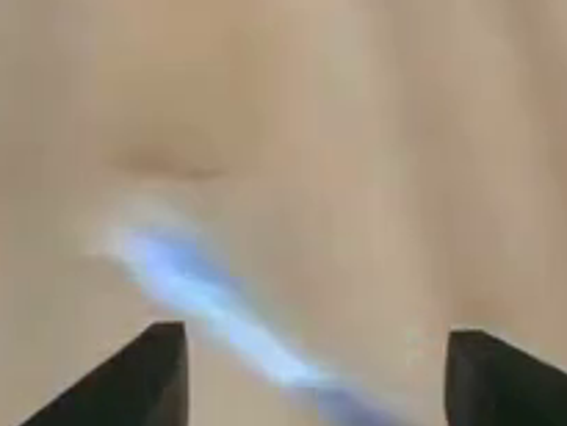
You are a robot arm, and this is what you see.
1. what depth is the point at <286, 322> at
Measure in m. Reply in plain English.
I'd estimate 0.263m.
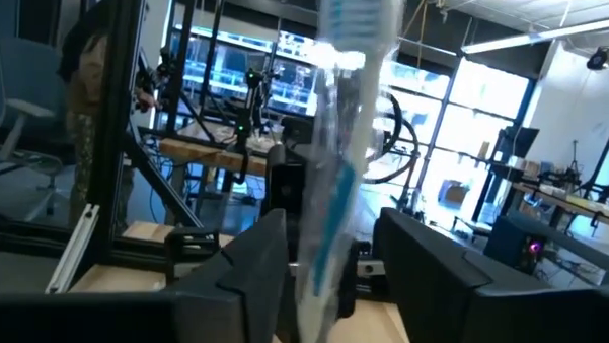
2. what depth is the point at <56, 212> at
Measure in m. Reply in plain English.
I'd estimate 2.185m.
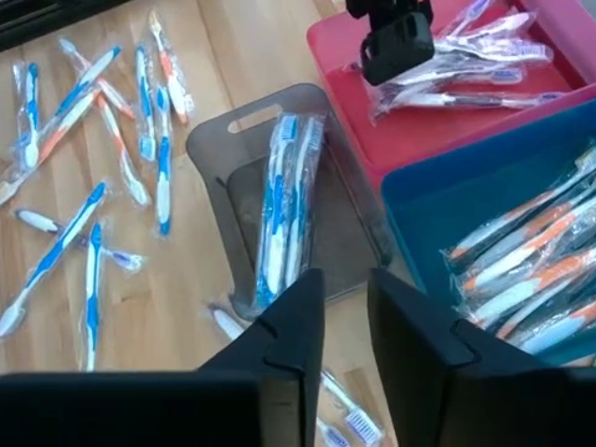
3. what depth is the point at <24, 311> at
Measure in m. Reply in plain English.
I'd estimate 0.434m.
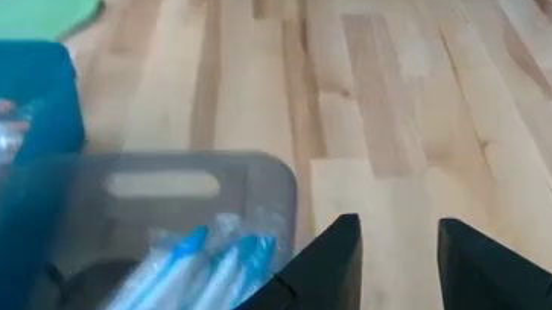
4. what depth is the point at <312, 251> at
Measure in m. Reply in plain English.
I'd estimate 0.086m.
